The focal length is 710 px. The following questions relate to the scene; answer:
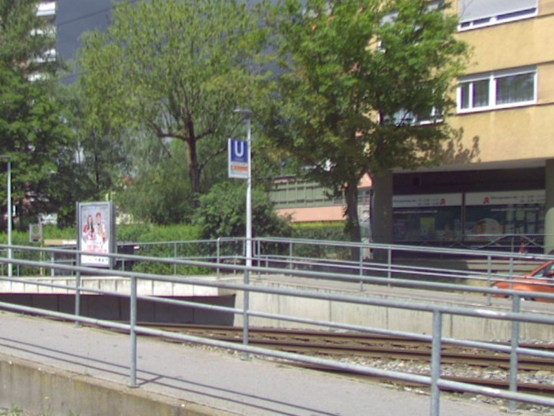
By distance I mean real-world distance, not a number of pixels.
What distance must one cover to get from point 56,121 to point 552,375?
143ft

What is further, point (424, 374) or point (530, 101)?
point (530, 101)

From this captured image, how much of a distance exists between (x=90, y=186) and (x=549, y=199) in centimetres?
4526

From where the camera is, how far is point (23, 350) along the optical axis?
6.69 metres

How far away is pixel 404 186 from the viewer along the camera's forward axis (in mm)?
31800

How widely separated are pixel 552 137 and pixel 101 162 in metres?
45.4

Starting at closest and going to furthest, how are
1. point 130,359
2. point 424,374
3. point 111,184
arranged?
point 130,359
point 424,374
point 111,184

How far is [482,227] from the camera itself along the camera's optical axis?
99.2 ft

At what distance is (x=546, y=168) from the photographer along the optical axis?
1158 inches

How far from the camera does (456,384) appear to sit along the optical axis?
8.83m

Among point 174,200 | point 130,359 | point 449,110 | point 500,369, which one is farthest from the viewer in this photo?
point 174,200

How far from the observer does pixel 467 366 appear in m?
10.6

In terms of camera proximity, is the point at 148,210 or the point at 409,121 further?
the point at 148,210

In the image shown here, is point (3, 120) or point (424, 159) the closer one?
point (424, 159)

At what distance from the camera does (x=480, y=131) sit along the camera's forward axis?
26699 millimetres

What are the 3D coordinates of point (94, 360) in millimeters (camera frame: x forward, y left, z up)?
(6439, 1696, -1382)

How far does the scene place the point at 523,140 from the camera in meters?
26.0

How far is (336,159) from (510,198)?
8161 mm

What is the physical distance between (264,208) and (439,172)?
693 centimetres

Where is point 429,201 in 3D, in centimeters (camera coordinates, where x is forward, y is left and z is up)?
(3097, -595, 18)

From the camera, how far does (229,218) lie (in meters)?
29.2

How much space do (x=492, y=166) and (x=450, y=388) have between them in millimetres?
20670

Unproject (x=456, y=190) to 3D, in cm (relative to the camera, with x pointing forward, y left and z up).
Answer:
(3050, -681, 58)
